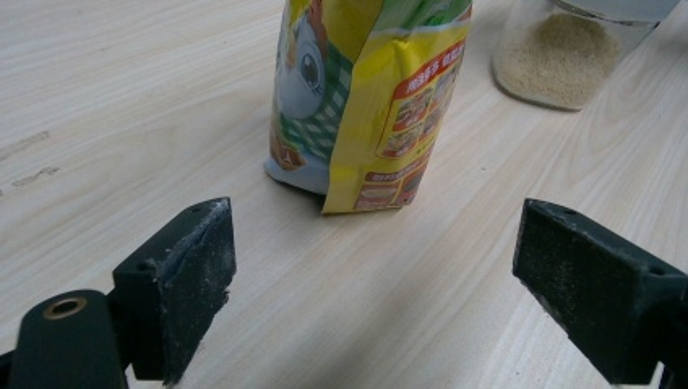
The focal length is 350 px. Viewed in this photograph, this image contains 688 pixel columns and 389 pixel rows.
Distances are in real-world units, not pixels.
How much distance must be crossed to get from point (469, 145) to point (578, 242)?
15.1cm

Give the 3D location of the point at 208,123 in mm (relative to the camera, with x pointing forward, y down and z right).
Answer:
(203, -41, -78)

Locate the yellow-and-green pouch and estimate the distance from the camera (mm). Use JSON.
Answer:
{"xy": [365, 98], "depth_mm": 113}

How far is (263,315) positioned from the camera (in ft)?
0.47

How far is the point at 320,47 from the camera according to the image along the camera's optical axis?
10.9cm

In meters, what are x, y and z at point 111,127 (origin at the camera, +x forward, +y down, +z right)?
(0.192, -0.037, -0.128)

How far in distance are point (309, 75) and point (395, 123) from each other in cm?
3.3

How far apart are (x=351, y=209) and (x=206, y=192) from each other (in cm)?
7.2

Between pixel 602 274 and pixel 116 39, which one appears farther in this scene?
pixel 116 39

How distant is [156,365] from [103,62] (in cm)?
23.0

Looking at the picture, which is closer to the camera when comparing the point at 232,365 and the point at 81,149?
the point at 232,365

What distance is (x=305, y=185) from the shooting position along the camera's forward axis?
167 mm

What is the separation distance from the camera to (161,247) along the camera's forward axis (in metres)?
0.07

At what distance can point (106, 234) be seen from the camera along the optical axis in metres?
0.15

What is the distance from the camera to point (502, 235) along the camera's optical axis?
18.0 centimetres

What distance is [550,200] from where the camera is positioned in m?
0.20

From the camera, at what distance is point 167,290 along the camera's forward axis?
0.07 meters

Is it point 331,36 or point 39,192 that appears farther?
point 39,192
